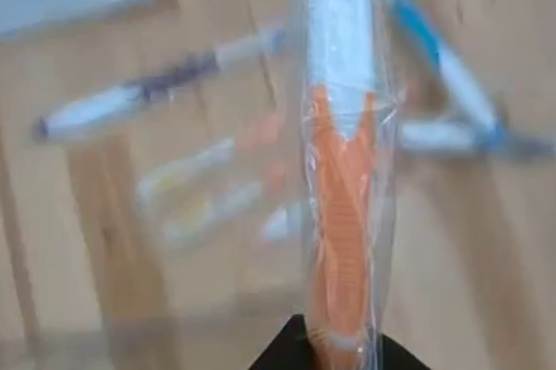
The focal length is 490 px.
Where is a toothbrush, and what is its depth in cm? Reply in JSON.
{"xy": [126, 98], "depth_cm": 30.3}
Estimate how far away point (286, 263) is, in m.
0.30
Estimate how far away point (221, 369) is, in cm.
28.7
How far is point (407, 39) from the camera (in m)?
0.33
